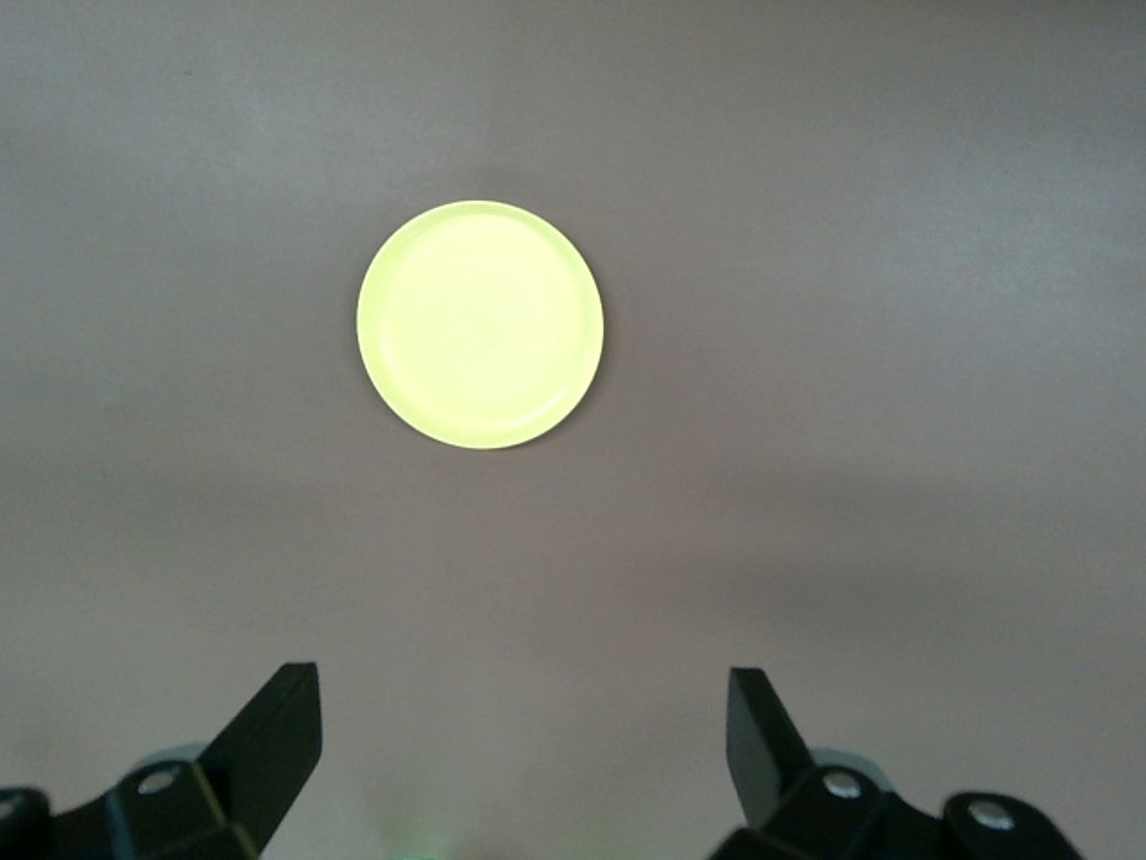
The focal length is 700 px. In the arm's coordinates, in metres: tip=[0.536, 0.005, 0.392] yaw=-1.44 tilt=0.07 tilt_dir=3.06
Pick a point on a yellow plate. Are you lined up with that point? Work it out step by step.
Yellow plate: pixel (480, 323)
Spot straight below the gripper: (565, 418)
Error right in the picture ≈ -0.065 m
Error up in the picture ≈ 0.073 m
Picture right, in the arm's axes = (cos(yaw), sin(yaw)) = (cos(-1.44), sin(-1.44)) = (0.130, -0.991)
Picture up, in the arm's axes = (-sin(yaw), cos(yaw)) = (0.991, 0.130)
Move = error right · picture right + error up · picture up = -0.065 · (0.130, -0.991) + 0.073 · (0.991, 0.130) = (0.064, 0.074) m
Goal = tip + move = (0.536, 0.005) + (0.064, 0.074) = (0.600, 0.079) m
Distance to move = √(0.064² + 0.074²) = 0.098 m
Lined up (within 0.02 m)? 0.098 ≥ 0.02, so no
